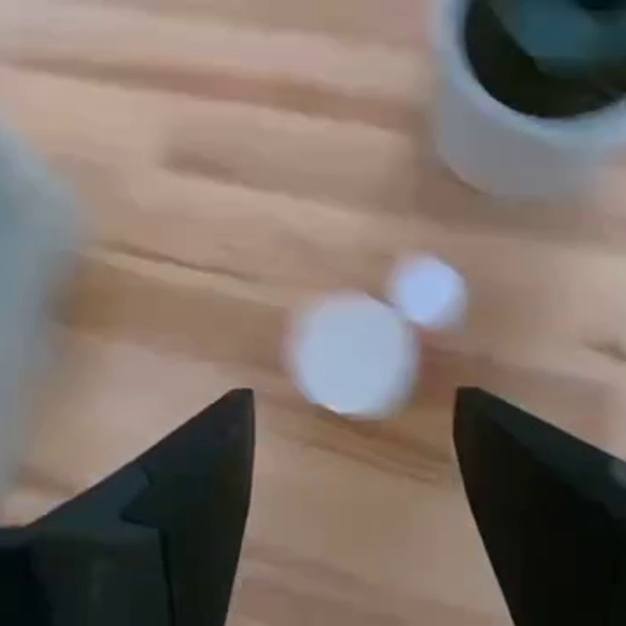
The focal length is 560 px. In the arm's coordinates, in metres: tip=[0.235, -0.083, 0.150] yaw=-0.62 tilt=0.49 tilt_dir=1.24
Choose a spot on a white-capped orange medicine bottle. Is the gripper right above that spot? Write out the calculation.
White-capped orange medicine bottle: pixel (352, 353)
Spot straight below the gripper: (379, 393)
Error right in the image: about -0.010 m
Error up in the image: about 0.015 m
Image right, in the arm's axes = (cos(yaw), sin(yaw)) = (cos(-0.62), sin(-0.62)) = (0.814, -0.581)
Image up, in the arm's axes = (-sin(yaw), cos(yaw)) = (0.581, 0.814)
Move = error right * image right + error up * image up = -0.010 * (0.814, -0.581) + 0.015 * (0.581, 0.814) = (0.001, 0.018) m
Goal = tip + move = (0.235, -0.083) + (0.001, 0.018) = (0.236, -0.065) m
Distance to move = sqrt(0.001^2 + 0.018^2) = 0.018 m
Lined up (within 0.02 m)? 0.018 < 0.02, so yes
